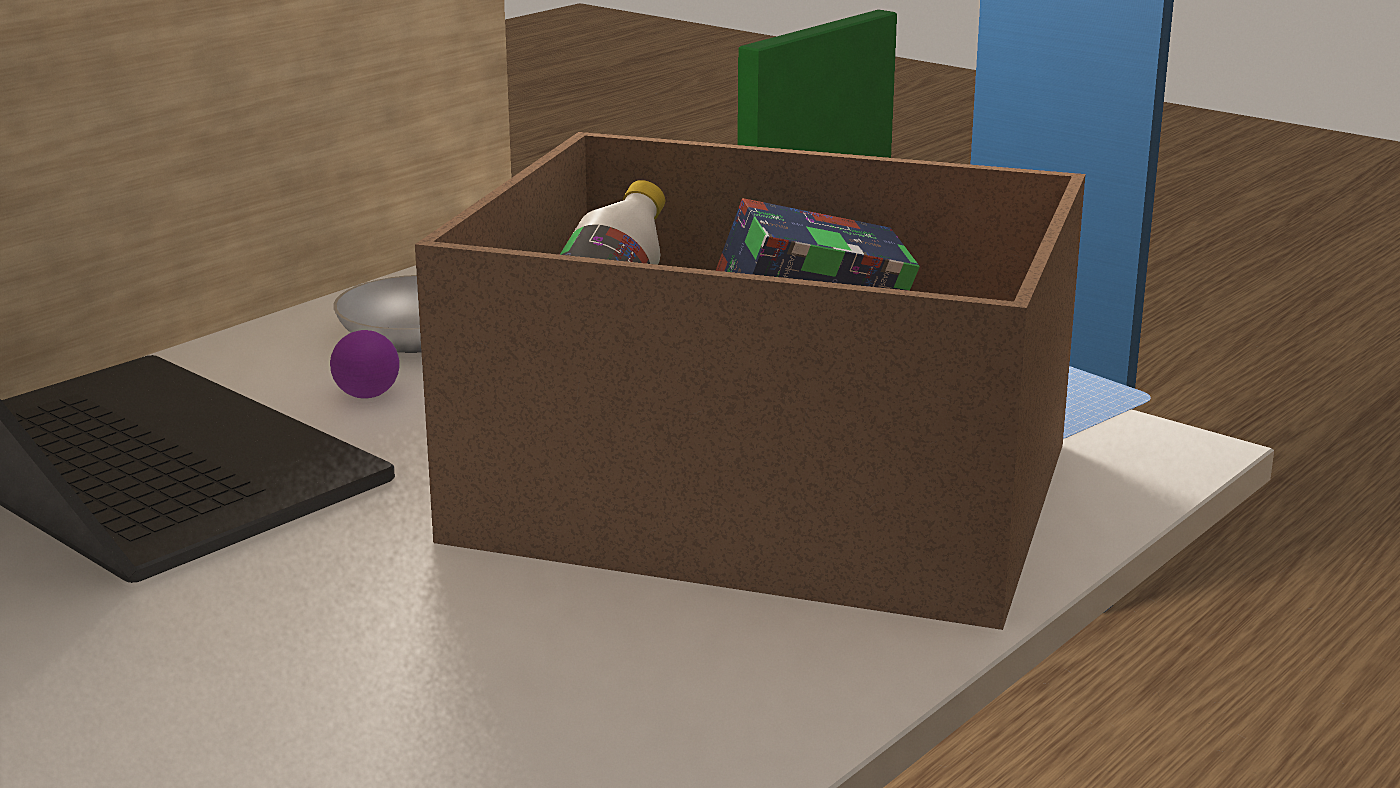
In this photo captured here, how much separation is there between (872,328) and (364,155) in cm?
78.2

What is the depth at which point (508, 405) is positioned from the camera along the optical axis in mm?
1237

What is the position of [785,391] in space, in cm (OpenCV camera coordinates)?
(5.4, -0.2, 117.1)

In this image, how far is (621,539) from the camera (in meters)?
1.249

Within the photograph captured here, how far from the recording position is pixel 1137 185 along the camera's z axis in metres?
2.724

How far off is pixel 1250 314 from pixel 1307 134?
5.663 ft

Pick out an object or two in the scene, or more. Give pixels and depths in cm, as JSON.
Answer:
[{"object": "laptop", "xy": [165, 466], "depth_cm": 138.5}]

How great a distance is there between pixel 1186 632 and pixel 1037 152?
801 mm

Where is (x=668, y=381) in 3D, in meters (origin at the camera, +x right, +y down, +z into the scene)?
(-0.020, -0.008, 1.193)

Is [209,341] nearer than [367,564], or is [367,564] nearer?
[367,564]

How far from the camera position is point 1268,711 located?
273.1 centimetres

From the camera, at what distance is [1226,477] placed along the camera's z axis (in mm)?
1399

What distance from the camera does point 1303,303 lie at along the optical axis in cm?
435.0

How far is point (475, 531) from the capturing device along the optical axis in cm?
128.3

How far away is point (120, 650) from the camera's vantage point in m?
1.164

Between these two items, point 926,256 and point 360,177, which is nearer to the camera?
point 926,256

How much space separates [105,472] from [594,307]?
1.420ft

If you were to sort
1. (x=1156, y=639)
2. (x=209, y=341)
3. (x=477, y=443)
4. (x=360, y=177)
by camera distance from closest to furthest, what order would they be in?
(x=477, y=443), (x=209, y=341), (x=360, y=177), (x=1156, y=639)
